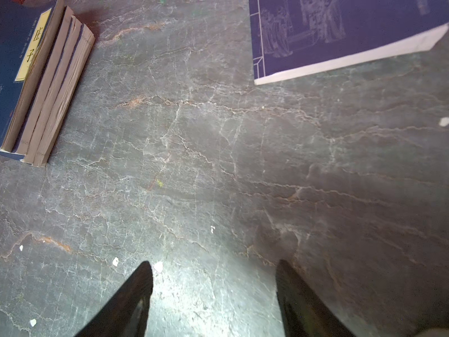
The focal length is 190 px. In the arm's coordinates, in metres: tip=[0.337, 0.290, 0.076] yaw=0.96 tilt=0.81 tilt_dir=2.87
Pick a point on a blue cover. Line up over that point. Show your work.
Blue cover: pixel (310, 32)
Where the gripper would land: (239, 256)
Gap right in the picture: about 0.072 m
Gap up in the picture: about 0.176 m
Picture right, in the arm's axes = (cos(yaw), sin(yaw)) = (cos(0.96), sin(0.96)) = (0.574, 0.819)
Picture up, in the arm's axes = (-sin(yaw), cos(yaw)) = (-0.819, 0.574)
Move = gap right * picture right + gap up * picture up = 0.072 * (0.574, 0.819) + 0.176 * (-0.819, 0.574) = (-0.103, 0.160) m
Target = tip + move = (0.337, 0.290) + (-0.103, 0.160) = (0.234, 0.450) m
Distance to move = sqrt((-0.103)^2 + 0.160^2) = 0.190 m
Lined up before moving (within 0.02 m)? 0.190 >= 0.02, so no
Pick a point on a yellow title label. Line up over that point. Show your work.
Yellow title label: pixel (37, 35)
Where the gripper would land: (239, 256)
Gap right in the picture: about -0.227 m
Gap up in the picture: about 0.227 m
Picture right, in the arm's axes = (cos(yaw), sin(yaw)) = (cos(0.96), sin(0.96)) = (0.574, 0.819)
Picture up, in the arm's axes = (-sin(yaw), cos(yaw)) = (-0.819, 0.574)
Move = gap right * picture right + gap up * picture up = -0.227 * (0.574, 0.819) + 0.227 * (-0.819, 0.574) = (-0.316, -0.056) m
Target = tip + move = (0.337, 0.290) + (-0.316, -0.056) = (0.021, 0.234) m
Distance to move = sqrt((-0.316)^2 + (-0.056)^2) = 0.321 m
Lined up before moving (within 0.02 m)? 0.321 >= 0.02, so no
